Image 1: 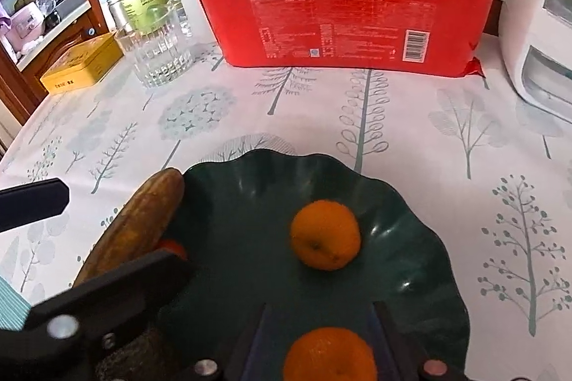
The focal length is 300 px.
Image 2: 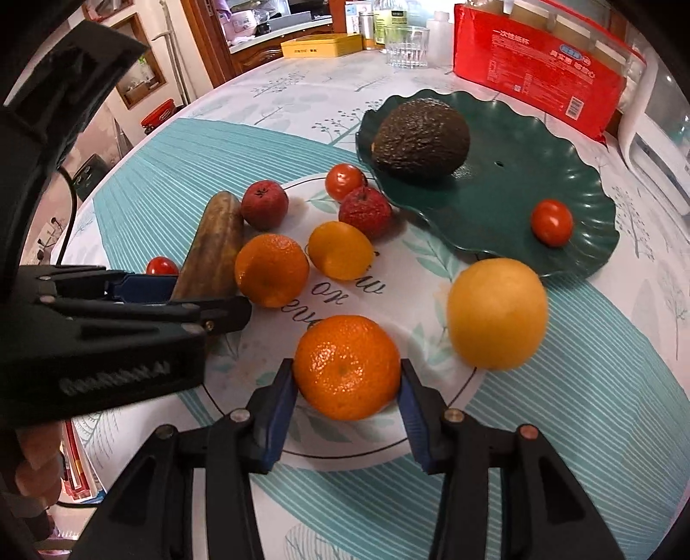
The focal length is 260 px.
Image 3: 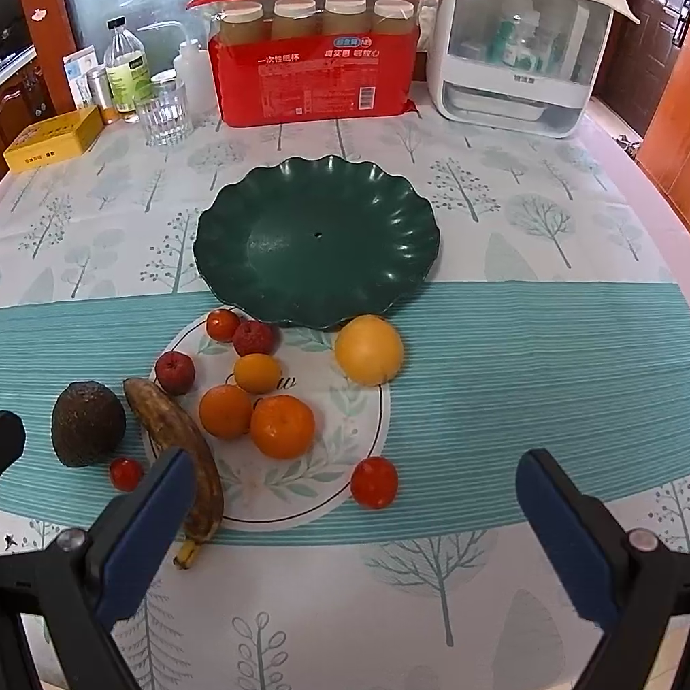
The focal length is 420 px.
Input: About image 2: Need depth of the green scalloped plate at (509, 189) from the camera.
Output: The green scalloped plate at (509, 189) has a depth from the camera of 16.7 centimetres.
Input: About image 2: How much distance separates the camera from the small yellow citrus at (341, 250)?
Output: The distance from the camera to the small yellow citrus at (341, 250) is 13.3 centimetres.
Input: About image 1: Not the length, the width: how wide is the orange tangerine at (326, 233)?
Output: A gripper closing on the orange tangerine at (326, 233) needs an opening of about 4.1 centimetres.
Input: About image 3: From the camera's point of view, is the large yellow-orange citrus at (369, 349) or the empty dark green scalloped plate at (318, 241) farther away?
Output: Seen from the camera, of the empty dark green scalloped plate at (318, 241) and the large yellow-orange citrus at (369, 349) the further one is the empty dark green scalloped plate.
